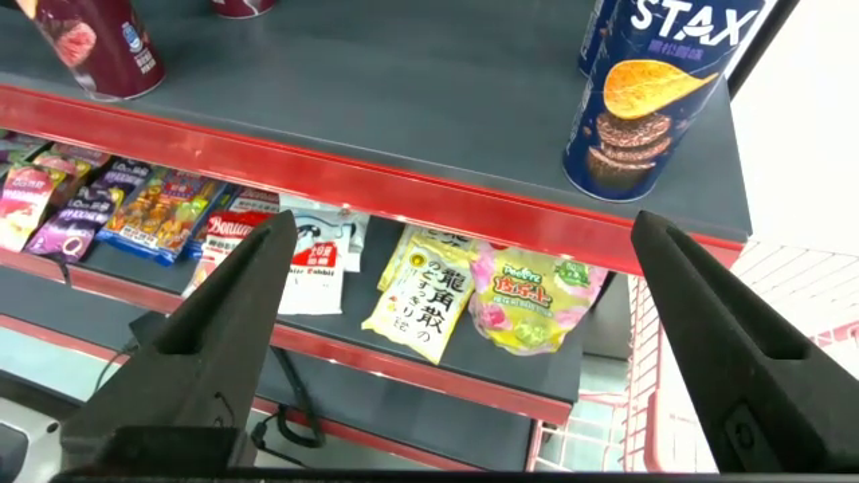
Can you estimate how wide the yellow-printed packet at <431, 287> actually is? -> 12.2 cm.
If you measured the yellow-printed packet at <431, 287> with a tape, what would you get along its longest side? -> 17.3 cm.
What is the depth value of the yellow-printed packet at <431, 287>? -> 70.8 cm.
